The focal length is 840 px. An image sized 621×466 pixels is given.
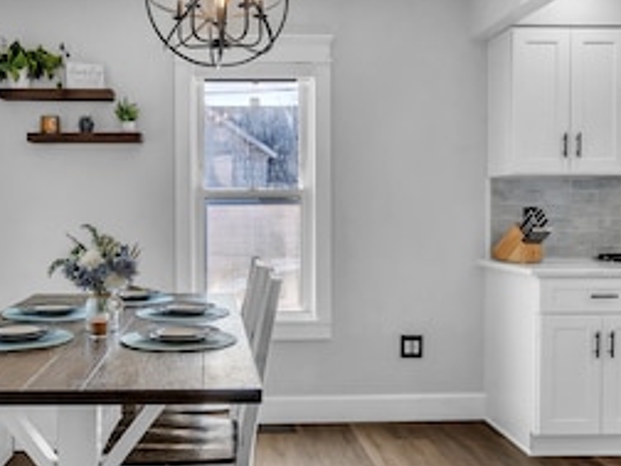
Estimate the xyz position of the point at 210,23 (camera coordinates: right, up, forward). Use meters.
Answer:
(-0.32, 0.66, 2.65)

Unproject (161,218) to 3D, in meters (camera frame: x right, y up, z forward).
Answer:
(-0.83, 0.08, 4.56)

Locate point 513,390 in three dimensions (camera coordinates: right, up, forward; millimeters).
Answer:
(1033, -815, 4484)

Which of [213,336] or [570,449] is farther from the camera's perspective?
[570,449]

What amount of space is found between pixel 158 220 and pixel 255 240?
1.81 feet

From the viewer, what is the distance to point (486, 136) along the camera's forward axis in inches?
190

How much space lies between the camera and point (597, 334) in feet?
13.9

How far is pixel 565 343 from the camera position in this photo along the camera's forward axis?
4.23 m

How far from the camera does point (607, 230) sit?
4.91 m

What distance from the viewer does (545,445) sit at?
428 centimetres

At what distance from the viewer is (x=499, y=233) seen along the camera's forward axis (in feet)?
16.0

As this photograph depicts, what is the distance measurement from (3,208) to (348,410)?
86.5 inches

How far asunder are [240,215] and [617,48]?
85.0 inches

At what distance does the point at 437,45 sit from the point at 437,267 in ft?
4.07

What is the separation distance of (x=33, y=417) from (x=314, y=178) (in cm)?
201

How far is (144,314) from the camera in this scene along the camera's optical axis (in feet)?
10.1

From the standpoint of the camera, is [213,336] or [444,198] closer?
[213,336]

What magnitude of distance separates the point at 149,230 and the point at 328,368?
1264 millimetres

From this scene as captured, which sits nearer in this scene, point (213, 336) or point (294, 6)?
point (213, 336)

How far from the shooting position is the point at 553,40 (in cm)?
452

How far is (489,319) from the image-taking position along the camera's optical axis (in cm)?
481
